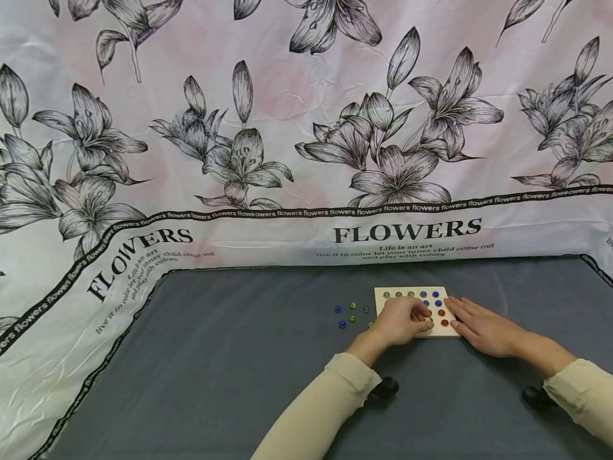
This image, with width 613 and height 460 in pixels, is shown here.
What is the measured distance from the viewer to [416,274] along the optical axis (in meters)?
0.706

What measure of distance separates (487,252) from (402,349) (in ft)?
1.020

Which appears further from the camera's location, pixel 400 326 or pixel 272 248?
pixel 272 248

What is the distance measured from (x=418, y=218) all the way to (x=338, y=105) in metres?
0.284

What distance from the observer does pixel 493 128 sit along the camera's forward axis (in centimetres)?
50.2

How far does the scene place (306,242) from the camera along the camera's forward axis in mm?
671

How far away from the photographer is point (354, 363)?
0.437 m

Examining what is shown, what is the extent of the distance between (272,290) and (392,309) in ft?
1.027

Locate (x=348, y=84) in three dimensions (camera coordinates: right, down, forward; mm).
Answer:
(67, -255, 488)

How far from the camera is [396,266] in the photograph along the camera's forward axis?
2.403 ft

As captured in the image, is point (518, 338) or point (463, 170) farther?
point (463, 170)

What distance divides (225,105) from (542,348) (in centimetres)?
63.9

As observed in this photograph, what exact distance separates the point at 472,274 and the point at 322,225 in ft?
1.201

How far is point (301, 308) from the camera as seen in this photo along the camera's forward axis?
66.9cm

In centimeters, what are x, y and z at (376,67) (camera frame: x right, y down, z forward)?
(10.8, -27.6, 47.1)

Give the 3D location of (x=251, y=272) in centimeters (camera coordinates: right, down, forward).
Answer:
(-13.7, 11.9, 78.5)

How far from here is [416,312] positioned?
0.574 metres

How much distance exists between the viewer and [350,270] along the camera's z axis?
749mm

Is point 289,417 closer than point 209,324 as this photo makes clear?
Yes

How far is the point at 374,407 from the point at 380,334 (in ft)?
0.434

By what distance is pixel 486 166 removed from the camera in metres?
0.542

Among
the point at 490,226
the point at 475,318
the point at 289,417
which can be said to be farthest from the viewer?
the point at 490,226

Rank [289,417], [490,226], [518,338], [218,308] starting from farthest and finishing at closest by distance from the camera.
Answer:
[218,308], [490,226], [518,338], [289,417]
